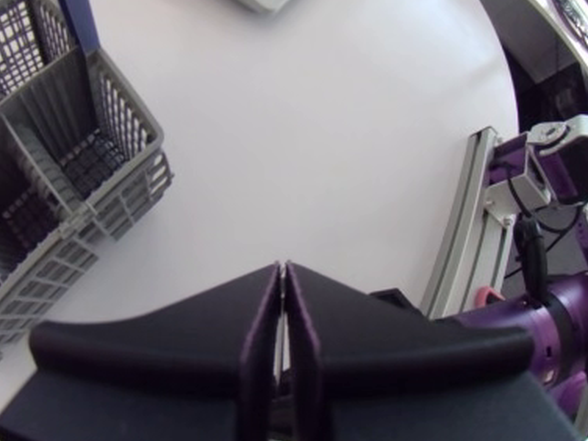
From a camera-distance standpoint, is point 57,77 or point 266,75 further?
point 266,75

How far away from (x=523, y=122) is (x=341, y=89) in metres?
1.877

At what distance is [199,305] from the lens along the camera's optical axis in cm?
6.5

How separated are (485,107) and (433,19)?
0.520 ft

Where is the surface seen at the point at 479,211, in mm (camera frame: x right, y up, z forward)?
(203, 5, 351)

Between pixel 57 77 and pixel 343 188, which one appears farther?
pixel 343 188

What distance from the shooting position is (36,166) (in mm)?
136

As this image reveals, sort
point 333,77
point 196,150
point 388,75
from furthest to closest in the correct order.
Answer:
point 388,75, point 333,77, point 196,150

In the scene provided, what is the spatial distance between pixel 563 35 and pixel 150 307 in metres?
1.395

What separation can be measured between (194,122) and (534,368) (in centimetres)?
29.3

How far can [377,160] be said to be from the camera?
0.352 meters

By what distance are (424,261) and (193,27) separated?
334 millimetres

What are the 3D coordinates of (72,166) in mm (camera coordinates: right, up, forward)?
(-170, 38, 233)

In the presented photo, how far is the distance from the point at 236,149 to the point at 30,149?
6.86 inches

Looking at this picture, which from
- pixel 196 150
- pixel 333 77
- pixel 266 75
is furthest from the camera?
pixel 333 77

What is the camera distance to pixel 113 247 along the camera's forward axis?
0.242 meters

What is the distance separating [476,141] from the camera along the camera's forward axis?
0.405 metres

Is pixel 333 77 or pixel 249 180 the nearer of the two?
pixel 249 180

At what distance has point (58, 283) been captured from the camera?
0.581ft

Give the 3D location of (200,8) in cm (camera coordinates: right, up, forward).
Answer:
(-9.4, 21.3, 30.4)

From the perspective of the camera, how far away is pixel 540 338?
128 millimetres

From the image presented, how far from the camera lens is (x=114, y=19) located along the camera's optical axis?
267 mm

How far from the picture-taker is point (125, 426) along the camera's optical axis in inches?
1.39
